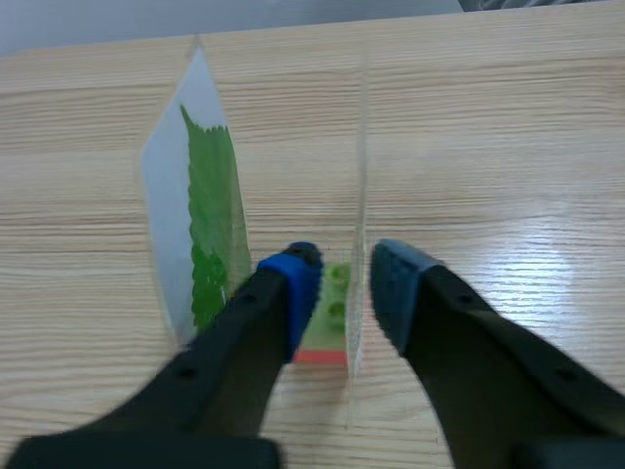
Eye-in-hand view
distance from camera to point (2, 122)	0.318 meters
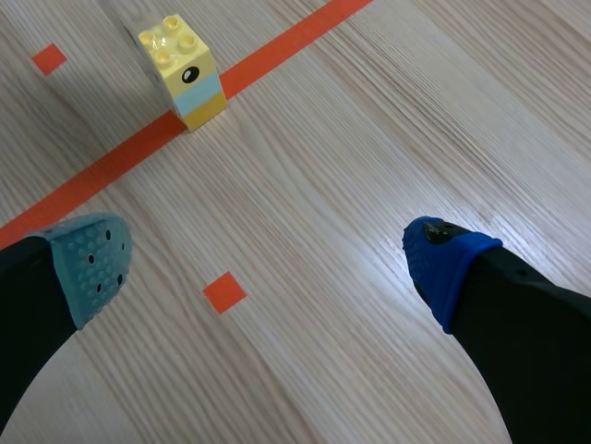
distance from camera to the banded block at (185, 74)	0.201 meters
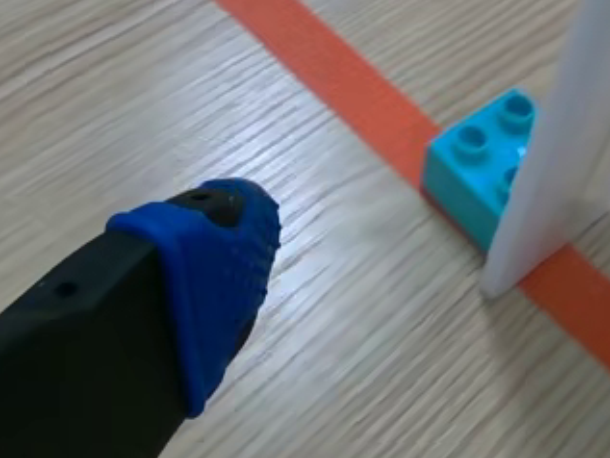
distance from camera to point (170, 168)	0.208 meters
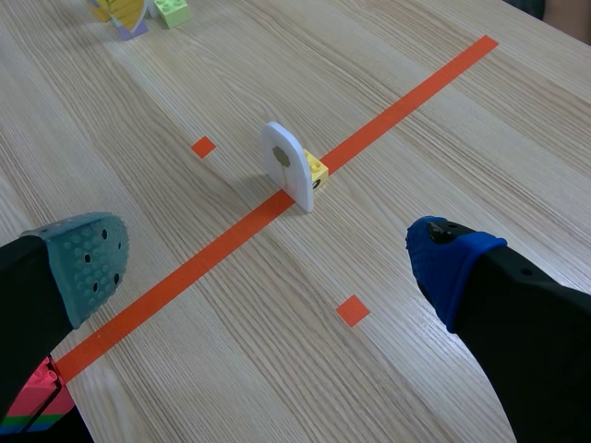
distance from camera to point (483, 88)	0.379 meters
